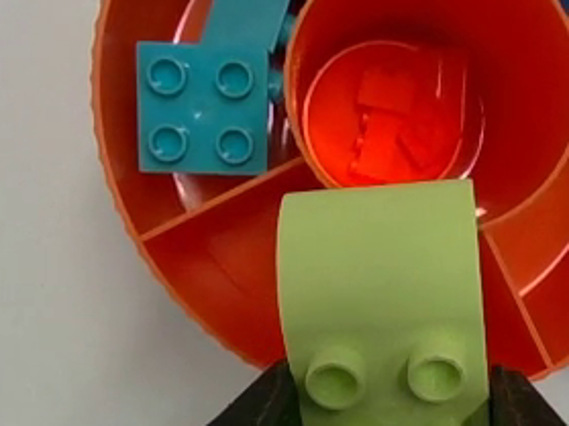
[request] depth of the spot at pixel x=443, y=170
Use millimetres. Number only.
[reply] 238
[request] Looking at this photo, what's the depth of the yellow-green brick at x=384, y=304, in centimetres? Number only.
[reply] 12.7
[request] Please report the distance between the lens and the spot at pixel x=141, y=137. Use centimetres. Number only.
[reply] 20.6
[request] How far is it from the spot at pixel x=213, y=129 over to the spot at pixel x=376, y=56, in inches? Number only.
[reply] 2.4
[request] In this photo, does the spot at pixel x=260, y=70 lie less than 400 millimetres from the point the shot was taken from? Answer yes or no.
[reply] Yes
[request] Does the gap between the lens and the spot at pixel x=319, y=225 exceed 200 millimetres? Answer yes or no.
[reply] No
